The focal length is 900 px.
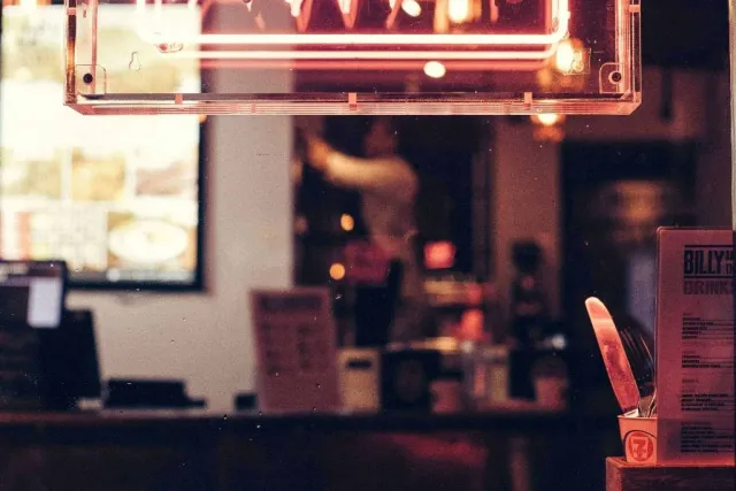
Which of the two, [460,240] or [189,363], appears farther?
[460,240]

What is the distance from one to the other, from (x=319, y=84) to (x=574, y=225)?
13.8 feet

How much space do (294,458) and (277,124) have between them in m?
2.17

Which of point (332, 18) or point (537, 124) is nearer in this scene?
point (332, 18)

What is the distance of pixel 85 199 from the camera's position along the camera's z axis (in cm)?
479

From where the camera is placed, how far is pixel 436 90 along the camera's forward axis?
2.17 meters

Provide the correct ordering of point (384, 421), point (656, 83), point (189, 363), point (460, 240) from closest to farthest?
point (384, 421) → point (189, 363) → point (656, 83) → point (460, 240)

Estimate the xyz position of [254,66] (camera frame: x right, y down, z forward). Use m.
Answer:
(-0.29, -0.45, 2.26)

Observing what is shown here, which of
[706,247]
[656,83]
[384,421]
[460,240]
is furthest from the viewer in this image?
[460,240]

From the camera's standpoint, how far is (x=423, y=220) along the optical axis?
18.5ft

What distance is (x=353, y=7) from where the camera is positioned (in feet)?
7.04

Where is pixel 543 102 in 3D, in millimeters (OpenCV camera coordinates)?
(422, -343, 2162)

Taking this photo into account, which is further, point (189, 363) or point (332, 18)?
point (189, 363)

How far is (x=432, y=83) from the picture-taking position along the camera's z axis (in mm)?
2199

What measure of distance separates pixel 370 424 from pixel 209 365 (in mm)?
1321

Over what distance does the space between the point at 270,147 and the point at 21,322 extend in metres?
2.04

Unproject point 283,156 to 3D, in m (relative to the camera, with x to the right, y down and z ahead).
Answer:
(-0.46, -0.48, 4.85)

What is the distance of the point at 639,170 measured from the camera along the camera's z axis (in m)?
6.39

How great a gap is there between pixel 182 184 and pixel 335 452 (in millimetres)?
2105

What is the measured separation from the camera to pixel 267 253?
484cm

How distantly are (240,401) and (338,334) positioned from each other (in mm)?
1168

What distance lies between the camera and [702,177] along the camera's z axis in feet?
18.3

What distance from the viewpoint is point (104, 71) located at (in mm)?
2156
